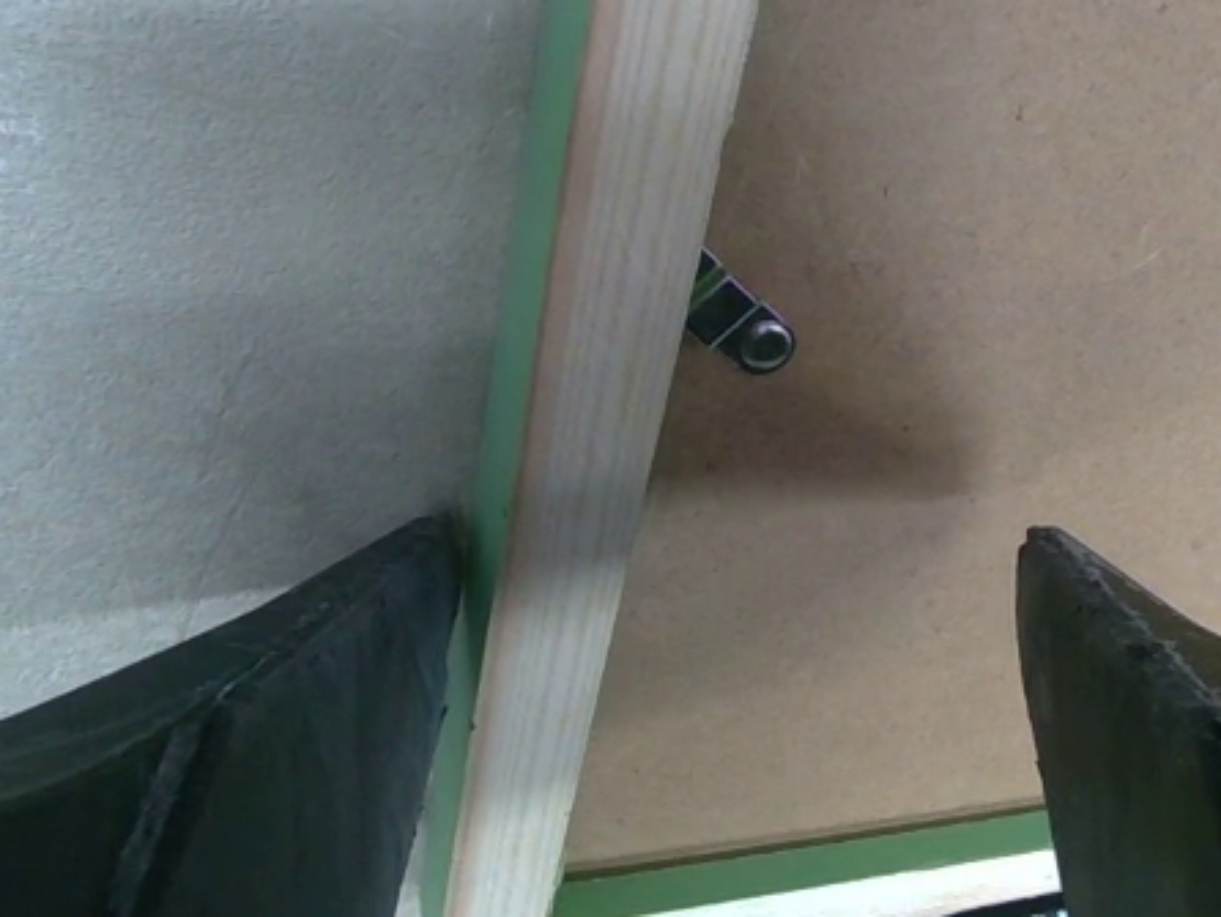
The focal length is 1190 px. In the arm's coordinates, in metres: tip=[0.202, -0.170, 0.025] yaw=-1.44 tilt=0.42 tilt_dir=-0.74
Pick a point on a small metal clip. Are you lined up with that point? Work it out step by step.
Small metal clip: at (737, 327)
Going straight down, the gripper lands at: (694, 494)
Offset right in the image ≈ 0.005 m
Offset up in the image ≈ 0.026 m
Image right, in the arm's axes = (cos(yaw), sin(yaw)) = (cos(-1.44), sin(-1.44)) = (0.130, -0.991)
Image up, in the arm's axes = (-sin(yaw), cos(yaw)) = (0.991, 0.130)
Move = offset right · image right + offset up · image up = 0.005 · (0.130, -0.991) + 0.026 · (0.991, 0.130) = (0.026, -0.002) m
Target = tip + move = (0.202, -0.170) + (0.026, -0.002) = (0.228, -0.172) m
Length of the move = √(0.026² + (-0.002)²) = 0.026 m
Lined up (within 0.02 m)? 0.026 ≥ 0.02, so no
